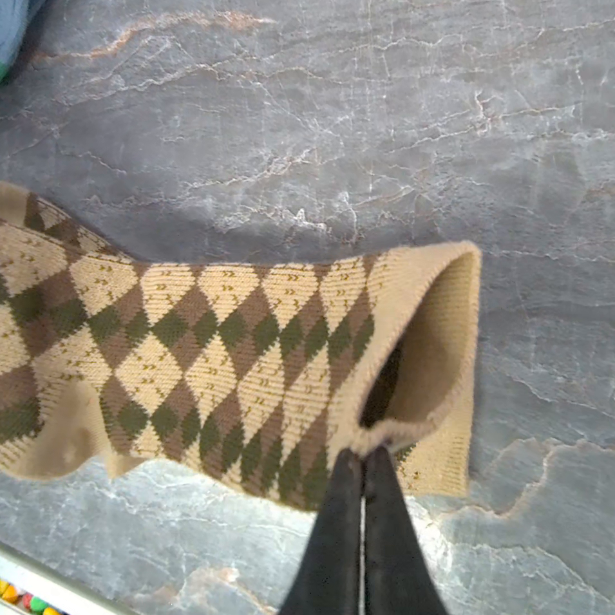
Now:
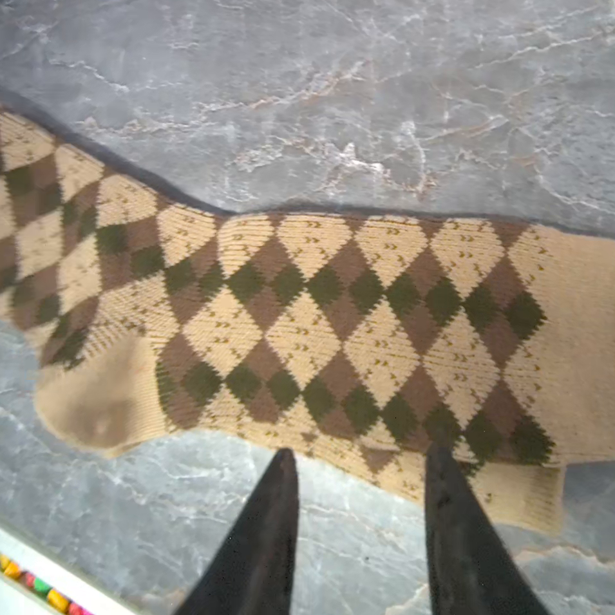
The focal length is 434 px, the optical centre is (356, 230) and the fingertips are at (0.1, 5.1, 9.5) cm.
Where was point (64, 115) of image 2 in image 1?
[72, 194]
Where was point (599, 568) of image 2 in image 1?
[495, 520]
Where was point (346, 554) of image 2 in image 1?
[304, 534]
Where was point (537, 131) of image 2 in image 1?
[434, 196]
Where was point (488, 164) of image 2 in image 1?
[402, 221]
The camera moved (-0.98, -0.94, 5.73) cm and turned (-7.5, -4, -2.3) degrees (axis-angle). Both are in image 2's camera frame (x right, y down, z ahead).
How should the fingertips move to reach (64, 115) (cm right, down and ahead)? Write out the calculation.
Same point in image 1: (72, 194)
Lens distortion: small
Corrected for the turn = (72, 194) rotated by (7.5, 4, 2.3) degrees = (111, 128)
Disparity in x = 111 - 64 = 47 px
Pixels from centre = 111 - 356 = -245 px
Depth = (focal length * move right - pixels from centre * move ahead) / disparity = (434 * (-0.98) - (-245) * 5.73) / 47 = (-425.32 - (-1403.85)) / 47 = 978.53 / 47 = 20.8 cm
Right of the camera ≈ -14.1 cm
Down from the camera ≈ -5.1 cm
From the fingertips = (right, down, depth) - fingertips = (-14.1, -5.1, 20.8) - (0.1, 5.1, 9.5) = (-14.2, -10.2, 11.3) cm
Between the fingers? no
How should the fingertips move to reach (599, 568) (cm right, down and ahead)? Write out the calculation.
Same point in image 1: (495, 520)
Lens distortion: small
Corrected for the turn = (495, 520) rotated by (7.5, 4, 2.3) degrees = (507, 455)
Disparity in y = 455 - 568 = -113 px
Pixels from centre = 455 - 230 = 225 px
Depth = (focal length * move down - pixels from centre * move ahead) / disparity = (434 * (-0.94) - 225 * 5.73) / (-113) = (-407.96 - 1289.25) / (-113) = -1697.21 / (-113) = 15.0 cm
Right of the camera ≈ 8.4 cm
Down from the camera ≈ 11.0 cm
From the fingertips = (right, down, depth) - fingertips = (8.4, 11.0, 15.0) - (0.1, 5.1, 9.5) = (8.3, 5.9, 5.5) cm
Between the fingers? no
